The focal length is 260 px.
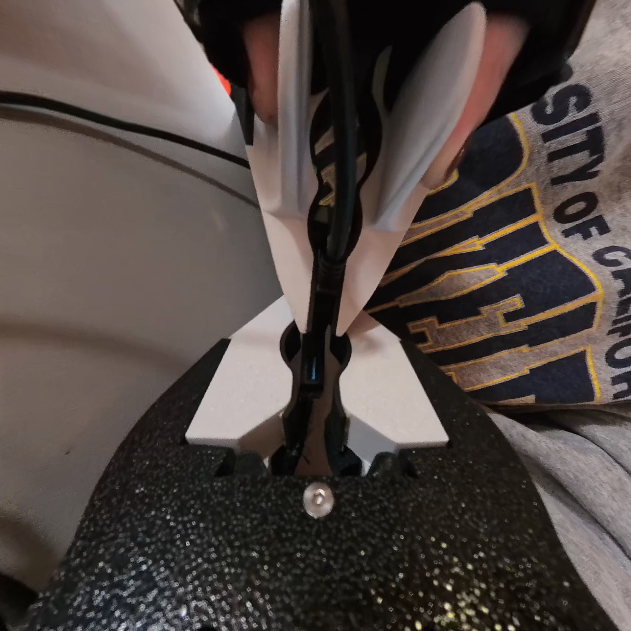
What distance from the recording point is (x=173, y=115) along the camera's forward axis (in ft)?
0.55

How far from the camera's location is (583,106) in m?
0.14

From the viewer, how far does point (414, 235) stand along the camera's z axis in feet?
0.56

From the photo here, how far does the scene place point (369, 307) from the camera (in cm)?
19.8

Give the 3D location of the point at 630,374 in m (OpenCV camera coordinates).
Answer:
(0.175, 0.033, 0.147)

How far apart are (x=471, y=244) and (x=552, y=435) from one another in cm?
16.0

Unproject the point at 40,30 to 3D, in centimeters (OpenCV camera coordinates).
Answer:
(-13.4, -13.9, 12.9)

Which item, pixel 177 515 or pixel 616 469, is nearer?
pixel 177 515

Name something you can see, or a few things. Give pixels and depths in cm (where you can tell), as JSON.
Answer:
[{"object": "black USB cable plug", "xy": [324, 290]}, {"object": "white table", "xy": [119, 273], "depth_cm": 11.3}, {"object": "dark USB hub", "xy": [312, 370], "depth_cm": 10.5}]

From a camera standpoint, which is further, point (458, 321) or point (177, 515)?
point (458, 321)

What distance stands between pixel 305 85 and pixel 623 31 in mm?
180

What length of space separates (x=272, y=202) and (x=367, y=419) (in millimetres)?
71

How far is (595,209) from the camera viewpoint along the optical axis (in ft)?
0.47

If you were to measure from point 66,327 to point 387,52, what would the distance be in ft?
0.45

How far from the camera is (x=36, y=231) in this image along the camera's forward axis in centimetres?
9.9

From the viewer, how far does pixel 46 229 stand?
0.10 meters

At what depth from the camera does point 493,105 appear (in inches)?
2.72

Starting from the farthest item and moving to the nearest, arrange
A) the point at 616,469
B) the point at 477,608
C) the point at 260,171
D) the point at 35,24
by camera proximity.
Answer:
the point at 616,469
the point at 35,24
the point at 260,171
the point at 477,608
